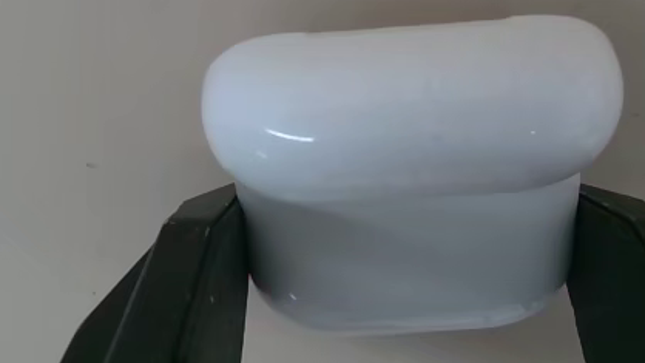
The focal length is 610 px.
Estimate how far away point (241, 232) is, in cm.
9.0
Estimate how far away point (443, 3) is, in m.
0.084
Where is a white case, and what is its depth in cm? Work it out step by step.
Pixel: (409, 173)
Edges: (236, 192), (587, 165)
Size in the image = √((587 - 236)² + (192 - 165)²) = 352 px
Real size ≈ 4.7 cm
Distance = focal length · real size / size in the image = 610 · 4.7 / 352 = 8.1 cm
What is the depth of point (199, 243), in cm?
7.8
